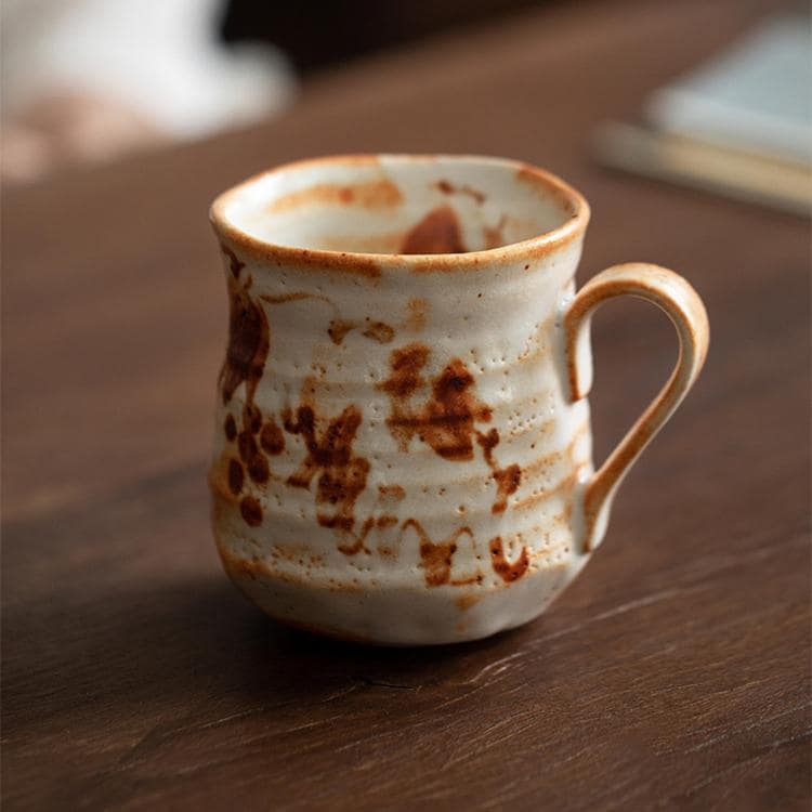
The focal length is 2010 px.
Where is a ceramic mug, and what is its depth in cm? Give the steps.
Pixel: (418, 393)
Opposite edges: (388, 640), (444, 159)
Size in pixels = √((444 − 388)² + (640 − 159)²) = 484 px
Actual size ≈ 10.6 cm
Distance = focal length × actual size / size in pixels = 2010 × 10.6 / 484 = 44.0 cm
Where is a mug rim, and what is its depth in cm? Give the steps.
Pixel: (407, 260)
Opposite edges: (212, 224), (589, 214)
Size in pixels = √((589 − 212)² + (224 − 214)²) = 377 px
Actual size ≈ 8.0 cm
Distance = focal length × actual size / size in pixels = 2010 × 8.0 / 377 = 42.7 cm
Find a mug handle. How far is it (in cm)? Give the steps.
Pixel: (667, 396)
Opposite edges: (593, 548), (652, 266)
Size in pixels = √((652 − 593)² + (548 − 266)²) = 288 px
Actual size ≈ 6.3 cm
Distance = focal length × actual size / size in pixels = 2010 × 6.3 / 288 = 44.0 cm
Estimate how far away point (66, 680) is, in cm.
45.7
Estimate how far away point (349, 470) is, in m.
0.43
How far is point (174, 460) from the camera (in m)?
0.57
